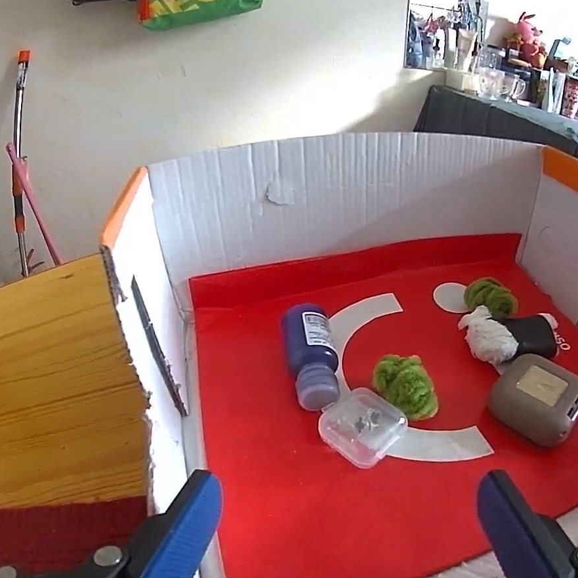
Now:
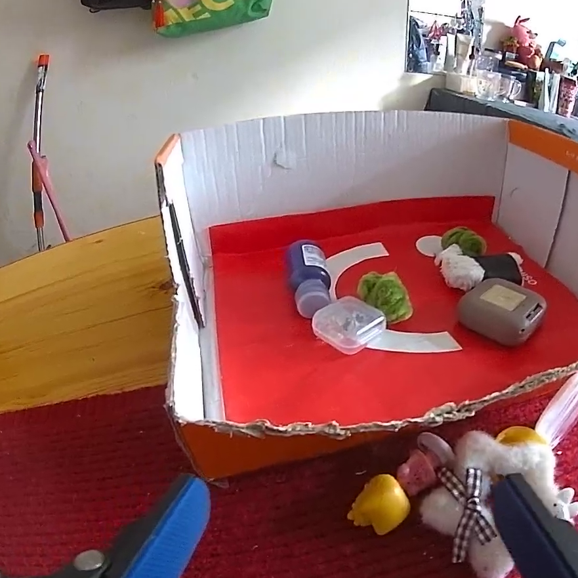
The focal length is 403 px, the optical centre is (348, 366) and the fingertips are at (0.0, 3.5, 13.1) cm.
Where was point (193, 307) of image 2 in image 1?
[173, 397]
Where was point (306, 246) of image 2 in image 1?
[307, 314]
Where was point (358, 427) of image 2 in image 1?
out of view
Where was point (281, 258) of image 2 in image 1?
[279, 322]
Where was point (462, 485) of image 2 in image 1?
out of view
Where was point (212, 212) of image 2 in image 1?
[192, 261]
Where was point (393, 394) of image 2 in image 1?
[420, 524]
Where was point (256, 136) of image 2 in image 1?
[243, 167]
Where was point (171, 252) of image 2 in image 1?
[138, 350]
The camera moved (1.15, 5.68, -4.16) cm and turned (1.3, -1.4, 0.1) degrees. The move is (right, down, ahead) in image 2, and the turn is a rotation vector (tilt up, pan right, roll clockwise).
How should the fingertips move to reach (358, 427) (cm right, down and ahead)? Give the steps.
In image 1: out of view, so can't triangulate
Depth ≈ 13.8 cm
Right of the camera = (x − centre x) × depth ÷ focal length = (358 − 348) × 13.8 ÷ 403 = 0.3 cm
Down from the camera = (y − centre y) × depth ÷ focal length = (427 − 366) × 13.8 ÷ 403 = 2.1 cm
Offset = (right, down, depth) − fingertips = (0.3, 2.1, 13.8) − (0.0, 3.5, 13.1) = (0.3, -1.4, 0.7) cm
Between the fingers? maybe
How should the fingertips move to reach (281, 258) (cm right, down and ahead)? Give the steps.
In image 1: (279, 322)
Lens distortion: small
Without the rotation = (279, 322) rotated by (-1.3, 1.4, -0.1) degrees = (289, 331)
Disparity in y = 331 − 258 = 73 px
Pixels from centre = 331 − 366 = -35 px
Depth = (focal length × move down − pixels from centre × move ahead) ÷ disparity = (403 × 5.68 − (-35) × (-4.16)) ÷ 73 = (2289.04 − 145.6) ÷ 73 = 2143.44 ÷ 73 = 29.4 cm
Right of the camera ≈ -5.0 cm
Down from the camera ≈ -8.1 cm
Offset = (right, down, depth) − fingertips = (-5.0, -8.1, 29.4) − (0.0, 3.5, 13.1) = (-5.0, -11.6, 16.3) cm
Between the fingers? no
